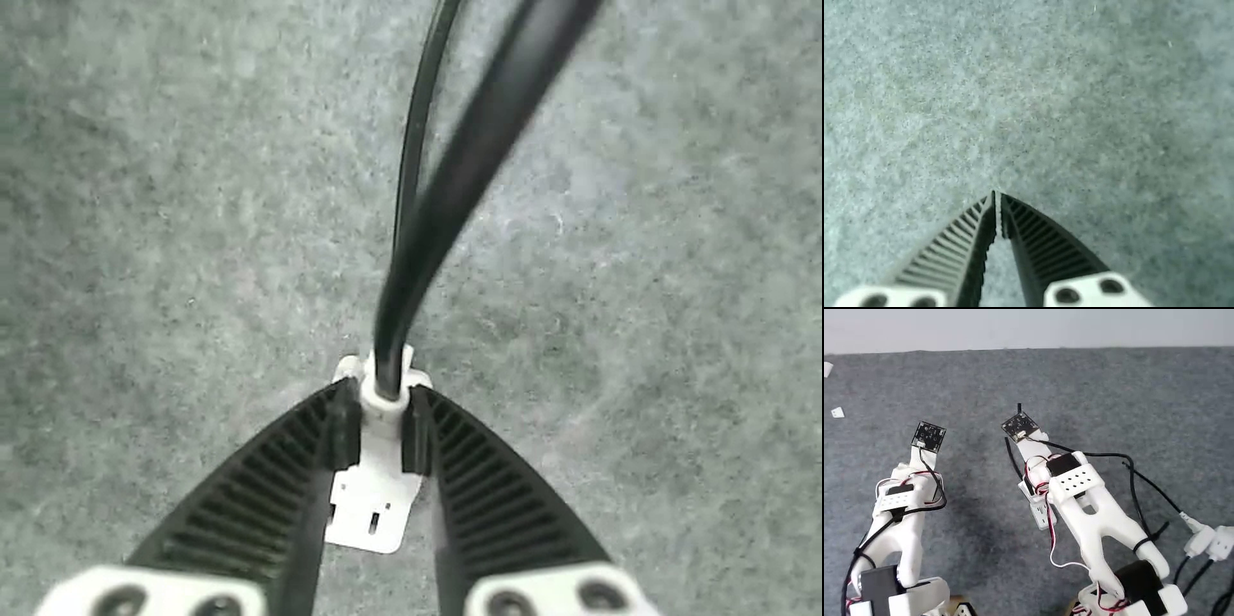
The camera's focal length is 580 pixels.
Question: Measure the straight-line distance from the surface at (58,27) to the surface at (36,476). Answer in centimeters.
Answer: about 12.7 cm

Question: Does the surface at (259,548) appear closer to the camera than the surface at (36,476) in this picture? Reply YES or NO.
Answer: YES

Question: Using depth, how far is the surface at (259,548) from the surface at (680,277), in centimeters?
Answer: about 13.9 cm

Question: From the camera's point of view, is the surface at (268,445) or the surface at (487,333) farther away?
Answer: the surface at (487,333)

